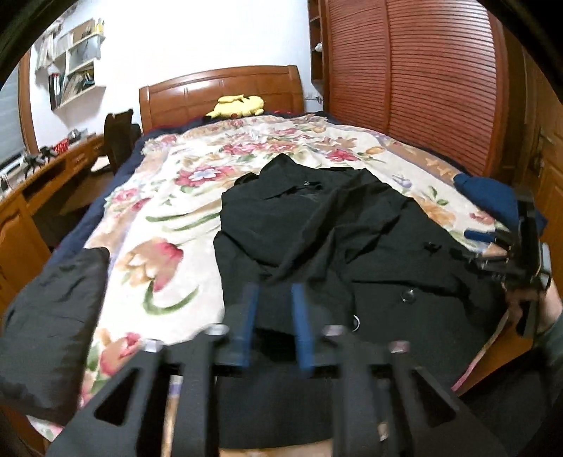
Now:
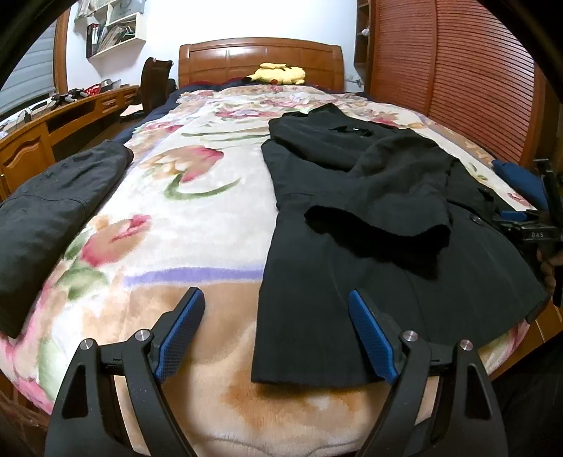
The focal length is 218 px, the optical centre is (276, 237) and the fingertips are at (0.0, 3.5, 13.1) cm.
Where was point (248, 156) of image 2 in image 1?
[203, 255]
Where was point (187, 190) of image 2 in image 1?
[160, 302]
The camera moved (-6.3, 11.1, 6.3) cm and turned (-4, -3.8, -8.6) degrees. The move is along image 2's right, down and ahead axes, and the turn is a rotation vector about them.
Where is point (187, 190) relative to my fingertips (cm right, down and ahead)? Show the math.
In image 1: (160, 302)
Lens distortion: too large to triangulate
Depth ≈ 23.8 cm
Right of the camera ≈ -10.5 cm
Down from the camera ≈ -5.6 cm
Offset = (right, down, depth) - fingertips = (-10.5, -5.6, 23.8) - (0.0, 3.5, 13.1) = (-10.5, -9.1, 10.7) cm
Is that point where the fingertips would close? no
